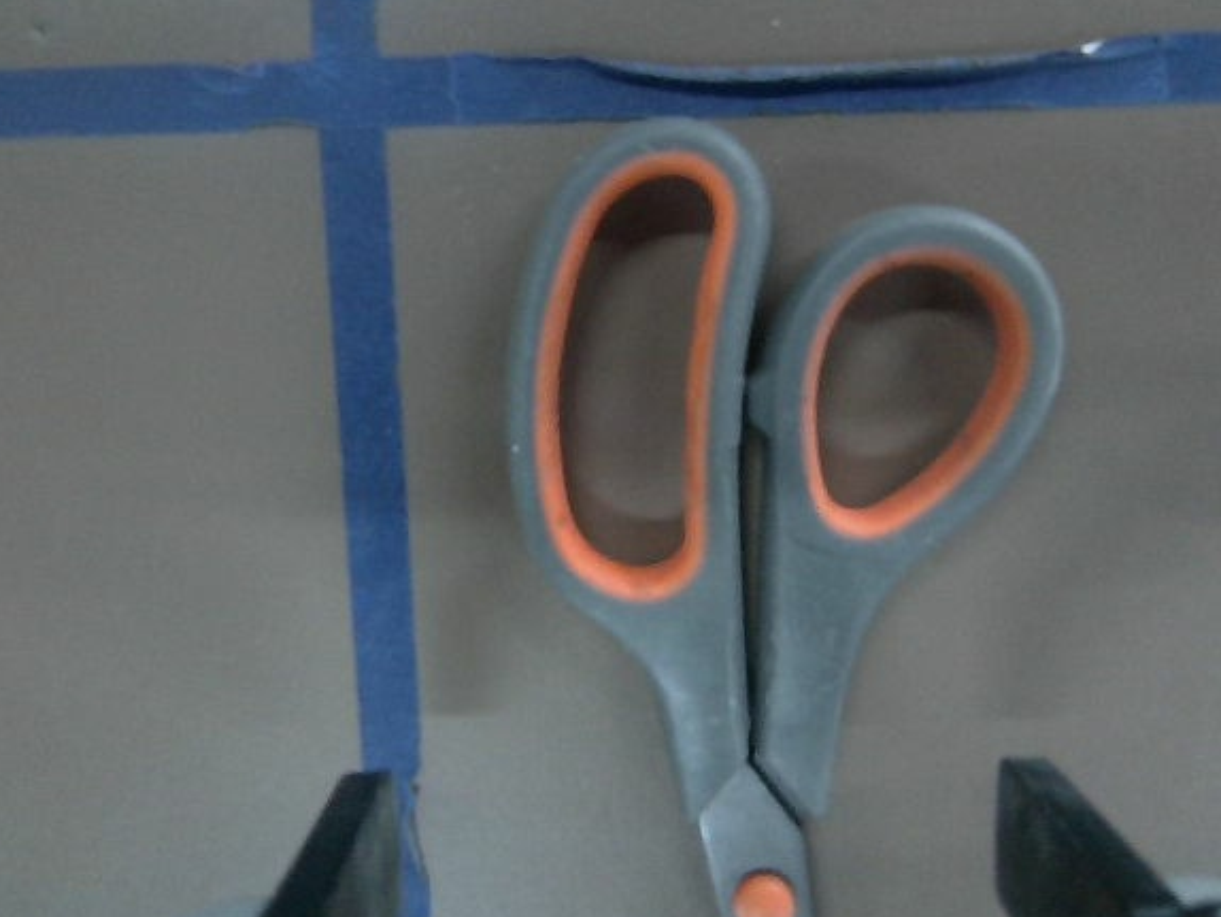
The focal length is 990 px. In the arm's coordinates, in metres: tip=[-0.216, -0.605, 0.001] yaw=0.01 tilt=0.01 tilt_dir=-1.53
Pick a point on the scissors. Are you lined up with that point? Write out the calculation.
Scissors: pixel (751, 632)
Where the gripper would land: (690, 790)
Gap right in the picture ≈ 0.010 m
Gap up in the picture ≈ 0.027 m
Picture right, in the arm's axes = (cos(yaw), sin(yaw)) = (cos(0.01), sin(0.01)) = (1.000, 0.010)
Picture up, in the arm's axes = (-sin(yaw), cos(yaw)) = (-0.010, 1.000)
Move = gap right · picture right + gap up · picture up = 0.010 · (1.000, 0.010) + 0.027 · (-0.010, 1.000) = (0.010, 0.027) m
New position = tip + move = (-0.216, -0.605) + (0.010, 0.027) = (-0.206, -0.578) m
Length of the move = √(0.010² + 0.027²) = 0.029 m
Lined up (within 0.02 m)? 0.029 ≥ 0.02, so no
